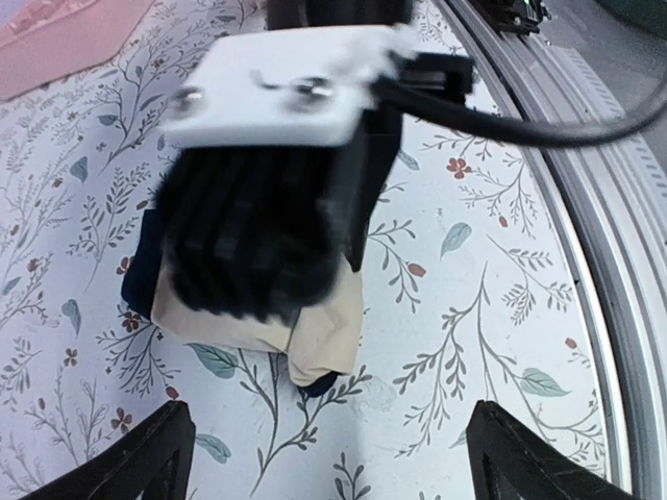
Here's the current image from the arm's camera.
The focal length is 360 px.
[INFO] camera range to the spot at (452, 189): 22.1 cm
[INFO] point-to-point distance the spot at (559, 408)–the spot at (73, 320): 28.9 cm
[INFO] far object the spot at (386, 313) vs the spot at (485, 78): The spot at (485, 78)
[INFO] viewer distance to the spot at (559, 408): 15.1 cm
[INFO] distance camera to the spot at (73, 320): 18.0 cm
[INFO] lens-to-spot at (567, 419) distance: 14.8 cm
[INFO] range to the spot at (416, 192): 22.0 cm
